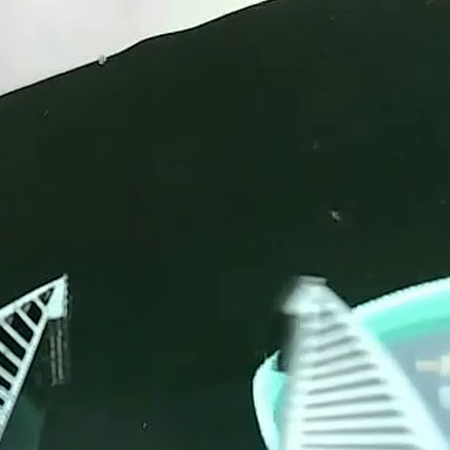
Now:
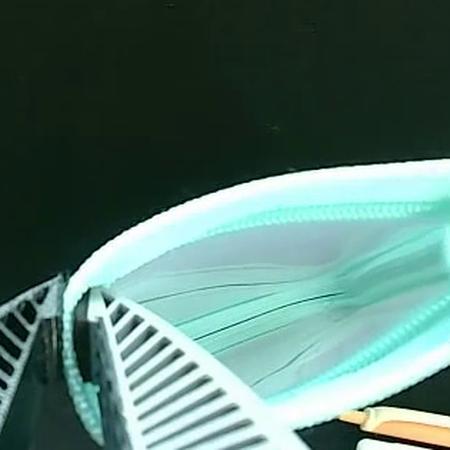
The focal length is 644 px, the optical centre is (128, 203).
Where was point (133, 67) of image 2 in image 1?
[187, 128]
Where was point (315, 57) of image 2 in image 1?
[337, 84]
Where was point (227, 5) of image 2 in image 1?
[256, 60]
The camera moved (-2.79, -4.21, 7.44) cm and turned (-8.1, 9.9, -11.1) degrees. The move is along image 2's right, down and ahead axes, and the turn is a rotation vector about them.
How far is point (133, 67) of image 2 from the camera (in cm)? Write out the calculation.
Match in image 1: (187, 128)
Lens distortion: small
With the camera's turn undone = (187, 128) rotated by (8.1, -9.9, 11.1) degrees = (99, 37)
Parallax in x = 99 - 133 = -34 px
Pixels from centre = 99 - 128 = -29 px
Depth = (focal length * move right - pixels from centre * move ahead) / parallax = (644 * (-2.79) - (-29) * 7.44) / (-34) = (-1796.76 - (-215.76)) / (-34) = -1581 / (-34) = 46.5 cm
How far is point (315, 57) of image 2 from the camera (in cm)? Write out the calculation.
Match in image 1: (337, 84)
Lens distortion: small
With the camera's turn undone = (337, 84) rotated by (8.1, -9.9, 11.1) degrees = (252, 27)
Parallax in x = 252 - 315 = -63 px
Pixels from centre = 252 - 128 = 124 px
Depth = (focal length * move right - pixels from centre * move ahead) / parallax = (644 * (-2.79) - 124 * 7.44) / (-63) = (-1796.76 - 922.56) / (-63) = -2719.32 / (-63) = 43.2 cm
